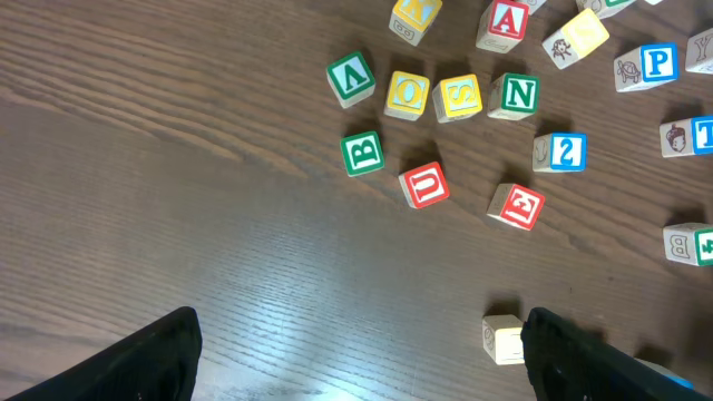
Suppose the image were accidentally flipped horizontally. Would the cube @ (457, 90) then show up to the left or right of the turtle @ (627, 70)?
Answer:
right
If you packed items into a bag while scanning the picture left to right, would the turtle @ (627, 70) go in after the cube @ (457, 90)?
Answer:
yes
